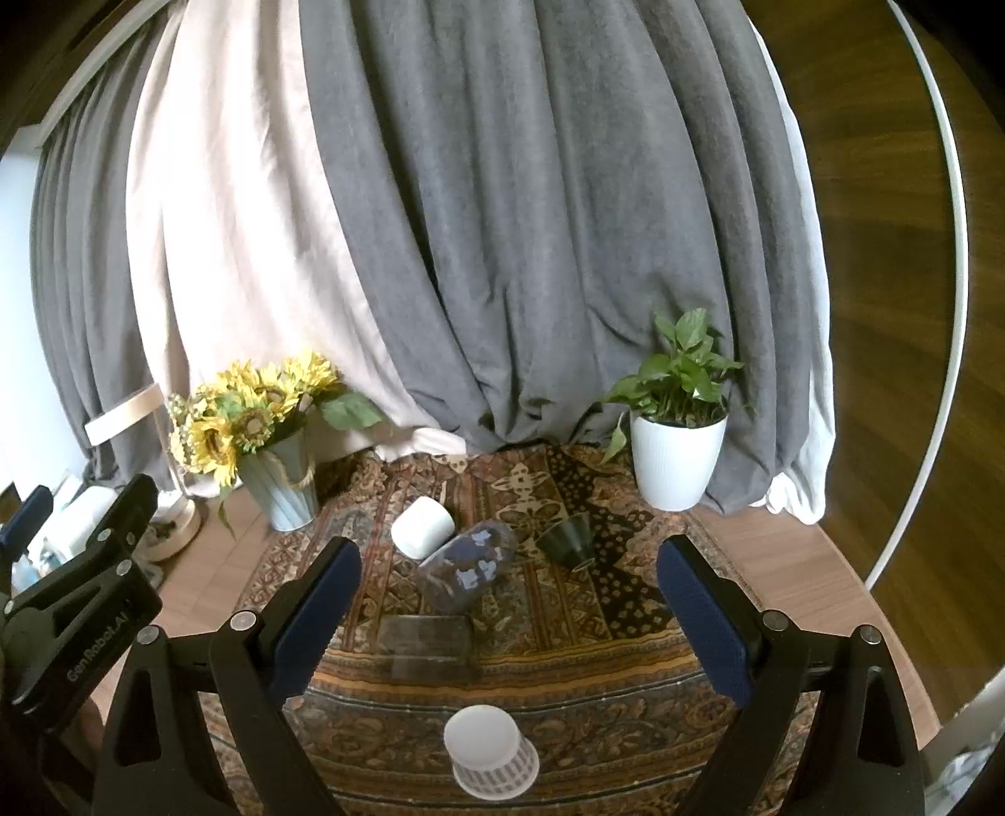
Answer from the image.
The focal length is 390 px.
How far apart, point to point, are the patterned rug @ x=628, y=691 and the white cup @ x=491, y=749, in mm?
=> Roughly 167 millimeters.
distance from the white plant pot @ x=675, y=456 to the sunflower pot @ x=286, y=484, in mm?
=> About 551 millimeters apart.
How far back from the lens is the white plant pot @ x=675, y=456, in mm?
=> The white plant pot @ x=675, y=456 sits about 466 millimeters away.
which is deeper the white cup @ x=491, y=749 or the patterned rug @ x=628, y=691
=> The more distant is the patterned rug.
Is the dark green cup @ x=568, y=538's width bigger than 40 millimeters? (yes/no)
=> Yes
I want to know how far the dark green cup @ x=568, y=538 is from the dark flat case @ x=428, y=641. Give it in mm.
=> Estimated: 199 millimeters.
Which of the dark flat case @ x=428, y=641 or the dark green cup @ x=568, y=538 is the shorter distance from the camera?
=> I'd say the dark flat case.
